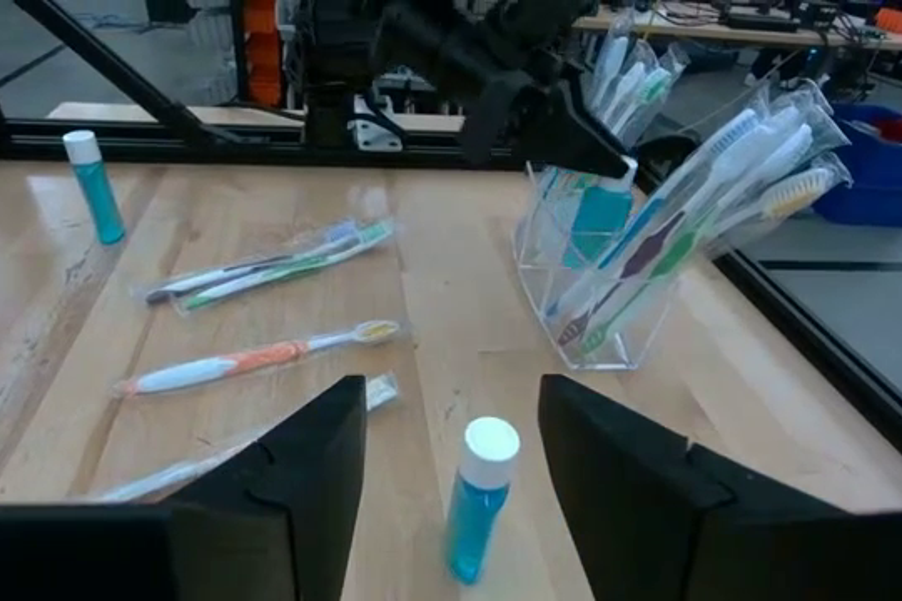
**Question:** If someone said the small blue bottle at (81, 141) is farther from the camera than the white-capped blue bottle at (491, 439), would they be wrong or right?
**Answer:** Right.

**Question:** Cutting away the image from the top down, is the white-capped blue bottle at (491, 439) gone before the small blue bottle at (81, 141)?
**Answer:** No.

**Question:** If you cut the photo vertically between the white-capped blue bottle at (491, 439) and the small blue bottle at (81, 141), would the small blue bottle at (81, 141) be on the left-hand piece?
**Answer:** Yes.

**Question:** To decrease the gap between the white-capped blue bottle at (491, 439) and the small blue bottle at (81, 141) by moving only the white-capped blue bottle at (491, 439), do I sweep it left or right in the image?
**Answer:** Left.

